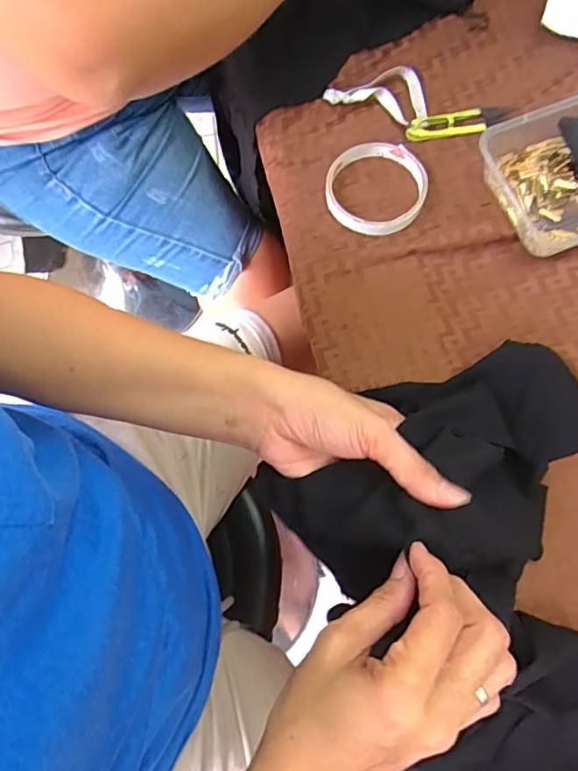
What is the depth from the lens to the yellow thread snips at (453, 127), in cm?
47.0
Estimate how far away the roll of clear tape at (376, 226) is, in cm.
44.7
